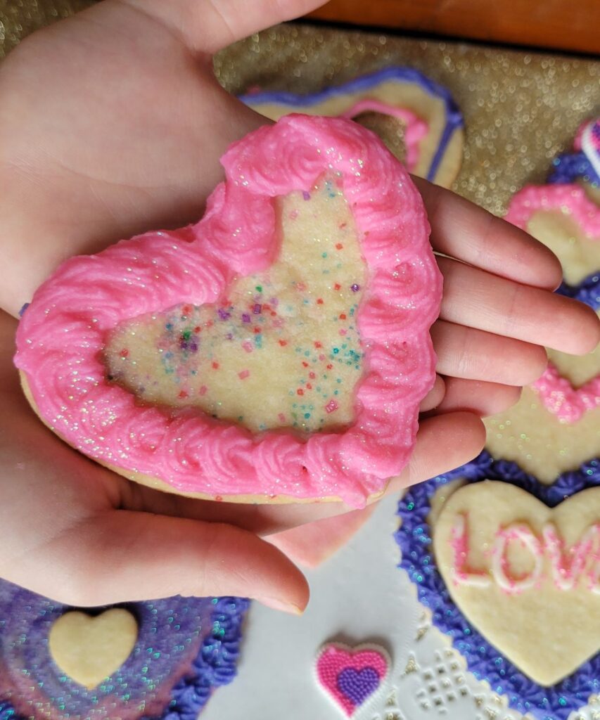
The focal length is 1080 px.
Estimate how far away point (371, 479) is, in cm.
23.9
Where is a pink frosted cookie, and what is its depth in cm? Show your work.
Location: (251, 328)
Edge pixels: (61, 435), (427, 230)
Apparent size = √((427 − 61)² + (435 − 230)²) = 420 px
True size ≈ 9.2 cm
Distance from the camera = focal length × true size ÷ apparent size = 1080 × 9.2 ÷ 420 = 23.7 cm
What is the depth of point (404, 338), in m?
0.240
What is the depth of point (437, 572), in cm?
29.7
